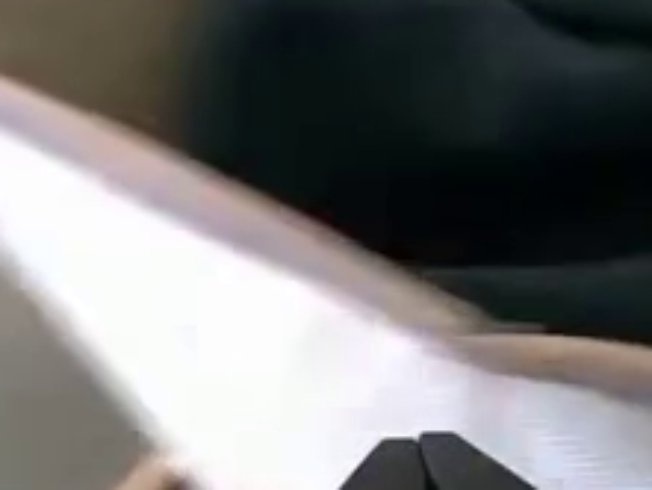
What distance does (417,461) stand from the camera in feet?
0.307

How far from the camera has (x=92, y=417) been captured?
148.3 cm

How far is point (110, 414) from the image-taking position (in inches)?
58.11

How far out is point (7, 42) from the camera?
20.3cm

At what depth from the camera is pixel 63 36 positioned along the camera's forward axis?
20.9cm

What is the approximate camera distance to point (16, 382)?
1.589 m
